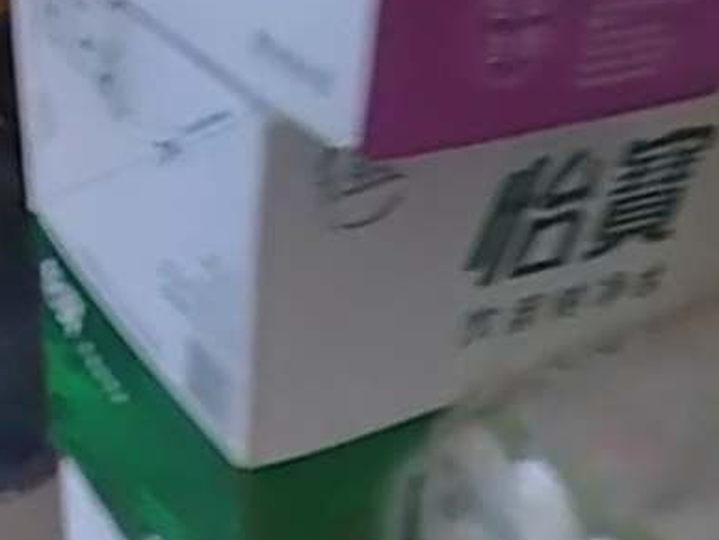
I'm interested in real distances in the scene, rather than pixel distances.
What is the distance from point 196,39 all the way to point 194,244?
0.09 metres

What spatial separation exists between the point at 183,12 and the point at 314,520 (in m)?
0.25

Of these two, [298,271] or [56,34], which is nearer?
[298,271]

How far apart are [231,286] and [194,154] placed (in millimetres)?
59

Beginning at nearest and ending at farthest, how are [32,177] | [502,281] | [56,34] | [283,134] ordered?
[283,134] < [502,281] < [56,34] < [32,177]

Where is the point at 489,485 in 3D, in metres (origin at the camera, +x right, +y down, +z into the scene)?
(0.062, 0.103, 0.566)

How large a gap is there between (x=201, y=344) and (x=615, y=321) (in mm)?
216

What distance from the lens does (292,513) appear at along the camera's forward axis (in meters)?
0.57

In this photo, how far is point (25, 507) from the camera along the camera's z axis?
1.48m

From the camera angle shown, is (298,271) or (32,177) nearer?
(298,271)

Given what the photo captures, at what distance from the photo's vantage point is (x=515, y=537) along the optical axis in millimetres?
556

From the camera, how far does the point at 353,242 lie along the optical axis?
502 mm

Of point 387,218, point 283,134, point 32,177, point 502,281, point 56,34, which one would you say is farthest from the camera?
point 32,177

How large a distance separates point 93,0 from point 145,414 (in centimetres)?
21.0

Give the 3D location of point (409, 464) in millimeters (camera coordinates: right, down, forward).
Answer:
(25, 95, 582)

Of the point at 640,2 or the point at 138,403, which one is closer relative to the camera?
the point at 640,2

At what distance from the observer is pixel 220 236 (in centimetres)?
50.2

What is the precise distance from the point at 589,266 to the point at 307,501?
18.0cm

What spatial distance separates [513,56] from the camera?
43.8 centimetres

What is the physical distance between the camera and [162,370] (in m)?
0.59

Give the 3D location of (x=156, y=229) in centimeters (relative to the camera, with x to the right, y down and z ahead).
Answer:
(-9.5, -1.9, 56.6)

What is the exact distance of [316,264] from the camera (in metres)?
0.49

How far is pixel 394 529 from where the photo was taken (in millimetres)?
595
